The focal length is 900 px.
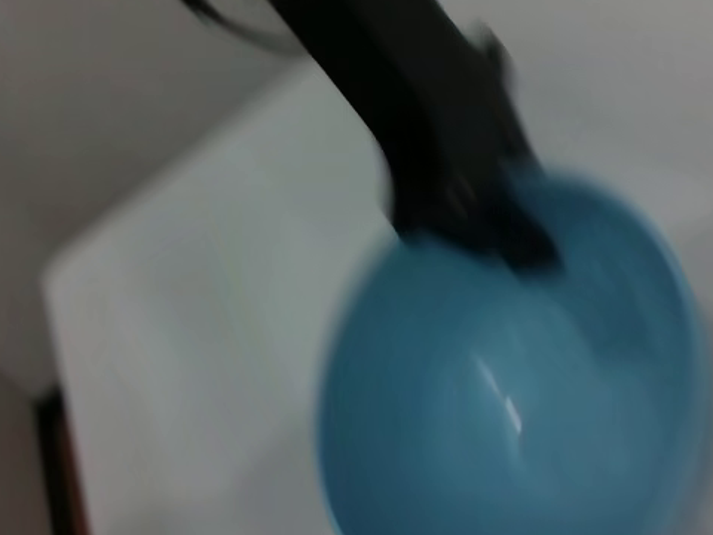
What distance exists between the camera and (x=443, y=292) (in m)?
0.40

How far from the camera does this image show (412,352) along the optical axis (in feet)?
1.32

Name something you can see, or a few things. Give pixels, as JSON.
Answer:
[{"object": "bowl", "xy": [508, 415]}]

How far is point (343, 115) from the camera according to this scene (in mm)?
692

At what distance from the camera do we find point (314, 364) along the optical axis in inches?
20.82

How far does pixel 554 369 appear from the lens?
0.38 metres

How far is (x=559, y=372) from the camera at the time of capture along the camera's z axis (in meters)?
0.38

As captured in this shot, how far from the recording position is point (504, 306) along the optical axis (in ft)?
1.29
